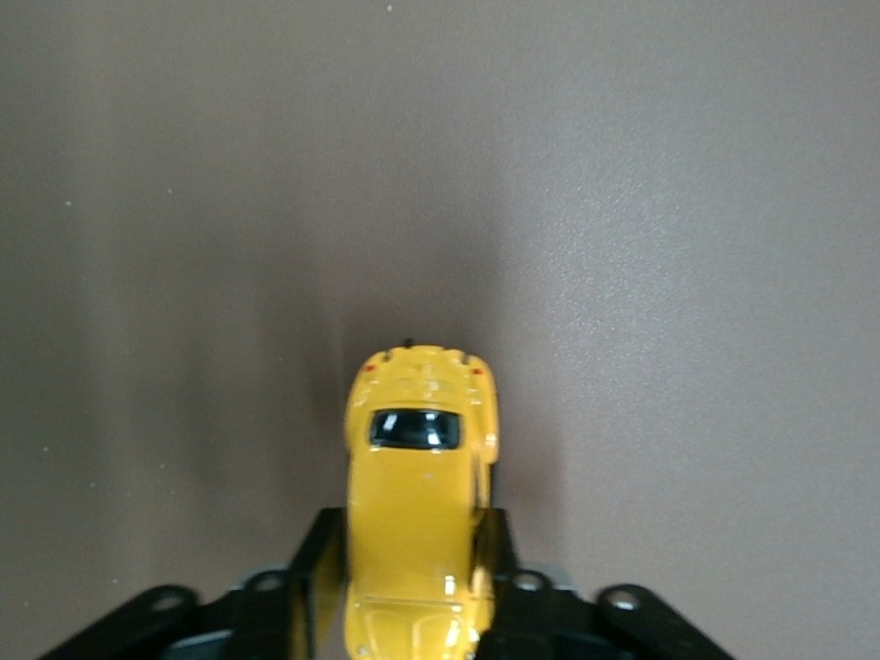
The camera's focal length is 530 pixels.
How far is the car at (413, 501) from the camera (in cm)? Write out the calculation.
Physical span ≈ 4.1 cm
Endpoints: (348, 501), (490, 501)
Apparent span = 490 - 348 = 142 px
Depth = focal length × physical span / apparent span = 530 × 4.1 / 142 = 15.3 cm
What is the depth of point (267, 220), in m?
0.174
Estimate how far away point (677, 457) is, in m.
0.170
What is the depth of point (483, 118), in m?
0.166
